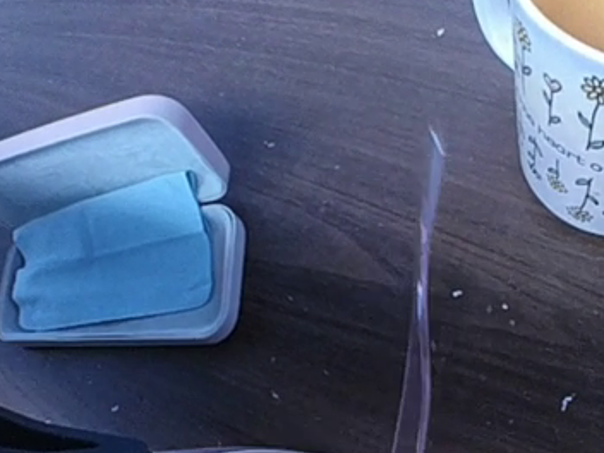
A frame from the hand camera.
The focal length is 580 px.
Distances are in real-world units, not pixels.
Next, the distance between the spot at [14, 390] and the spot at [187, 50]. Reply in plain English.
The vector from the spot at [14, 390] to the spot at [187, 50] has a length of 24.0 centimetres.

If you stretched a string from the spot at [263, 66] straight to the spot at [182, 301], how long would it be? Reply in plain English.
In the real scene, the spot at [263, 66] and the spot at [182, 301] are separated by 14.7 centimetres, point to point.

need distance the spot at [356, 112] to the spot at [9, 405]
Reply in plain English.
The actual distance between the spot at [356, 112] and the spot at [9, 405] is close to 26.3 centimetres.

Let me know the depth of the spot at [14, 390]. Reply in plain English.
The spot at [14, 390] has a depth from the camera of 31.3 centimetres.

